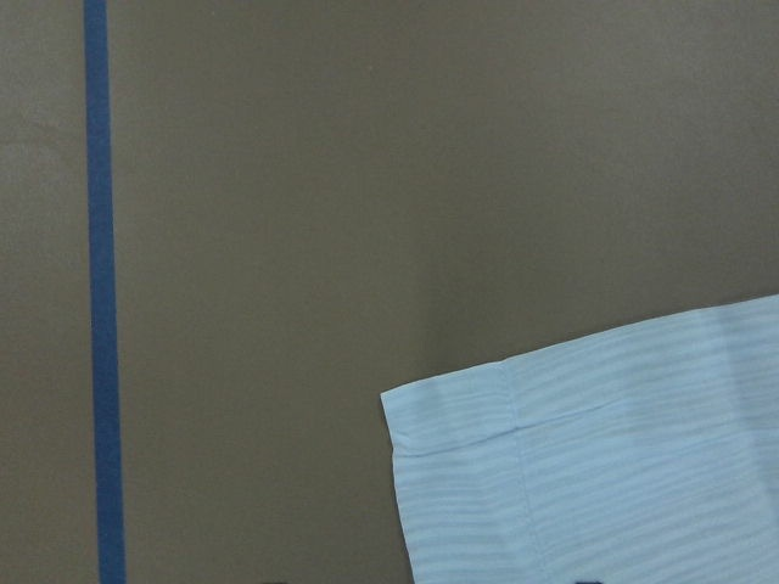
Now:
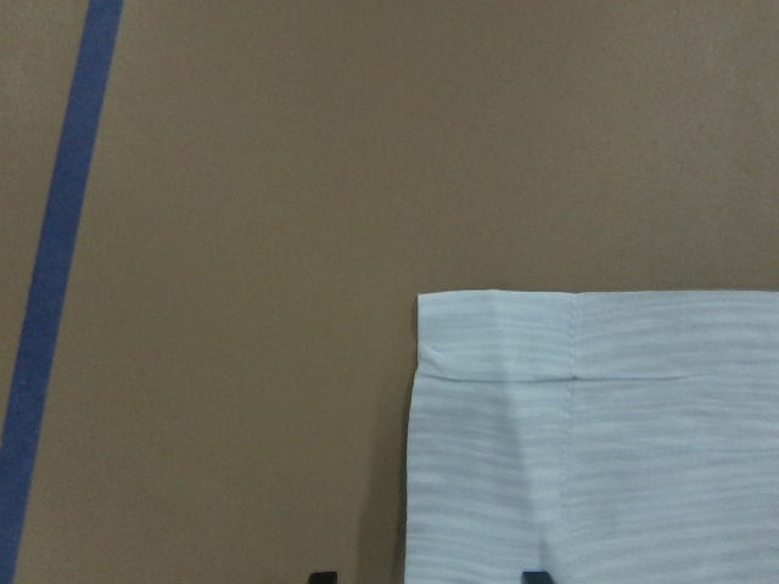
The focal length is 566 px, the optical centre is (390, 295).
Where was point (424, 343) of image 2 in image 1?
[393, 431]
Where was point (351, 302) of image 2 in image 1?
[329, 414]
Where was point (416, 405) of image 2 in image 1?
[398, 481]
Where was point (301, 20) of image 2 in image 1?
[240, 209]
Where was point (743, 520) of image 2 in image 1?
[683, 509]
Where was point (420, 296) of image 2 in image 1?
[382, 394]
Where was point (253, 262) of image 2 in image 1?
[249, 402]
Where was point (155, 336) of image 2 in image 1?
[191, 478]
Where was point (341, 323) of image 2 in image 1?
[325, 431]
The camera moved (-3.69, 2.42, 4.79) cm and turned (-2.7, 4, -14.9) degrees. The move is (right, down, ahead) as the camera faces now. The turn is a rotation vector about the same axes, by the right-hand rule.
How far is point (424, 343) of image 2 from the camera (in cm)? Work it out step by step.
In image 1: (393, 431)
Lens distortion: small
With the camera's turn undone = (393, 431) rotated by (2.7, -4, 14.9) degrees = (323, 395)
Disparity in x = 323 − 424 = -101 px
Pixels from centre = 323 − 390 = -67 px
Depth = (focal length × move right − pixels from centre × move ahead) / disparity = (566 × (-3.69) − (-67) × 4.79) / (-101) = (-2088.54 − (-320.93)) / (-101) = -1767.61 / (-101) = 17.5 cm
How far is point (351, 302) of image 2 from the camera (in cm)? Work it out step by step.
In image 1: (329, 414)
Lens distortion: small
With the camera's turn undone = (329, 414) rotated by (2.7, -4, 14.9) degrees = (264, 363)
Disparity in x = 264 − 351 = -87 px
Pixels from centre = 264 − 390 = -126 px
Depth = (focal length × move right − pixels from centre × move ahead) / disparity = (566 × (-3.69) − (-126) × 4.79) / (-87) = (-2088.54 − (-603.54)) / (-87) = -1485 / (-87) = 17.1 cm
